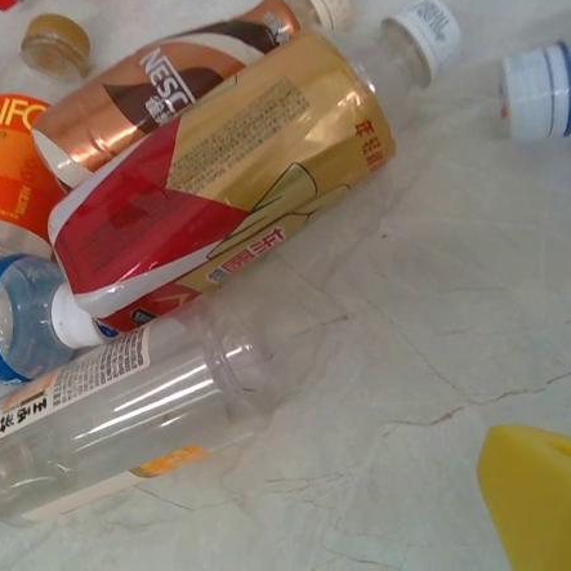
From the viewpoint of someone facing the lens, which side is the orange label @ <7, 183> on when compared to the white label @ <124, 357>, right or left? Right.
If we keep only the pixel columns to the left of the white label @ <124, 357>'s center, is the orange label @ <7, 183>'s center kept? Yes.
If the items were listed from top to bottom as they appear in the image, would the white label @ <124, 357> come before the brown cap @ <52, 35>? No.
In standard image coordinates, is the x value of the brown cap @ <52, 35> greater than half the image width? No.
